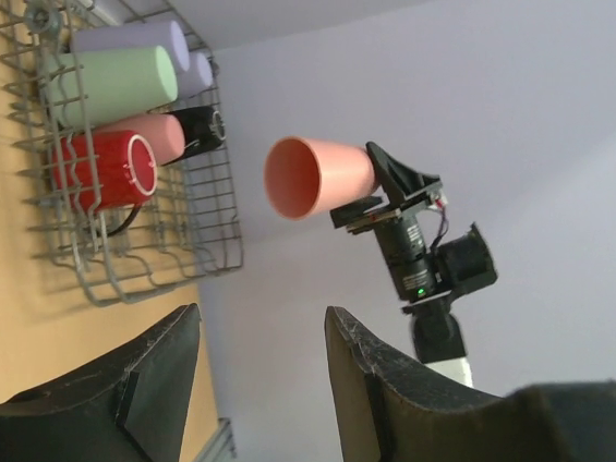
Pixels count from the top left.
Straight-line range from the fingertips to the pale green cup located at (129,81): 16.1 in.
With respect to the gripper tips, the lateral displacement of the pink cup located at (327,162) is 2.2 in to the right.
The left/right displacement of the red cup located at (127,173) relative to the tool tip is 6.2 in to the left.
The gripper's remaining advance to be level with the pink cup located at (327,162) is 10.7 in.
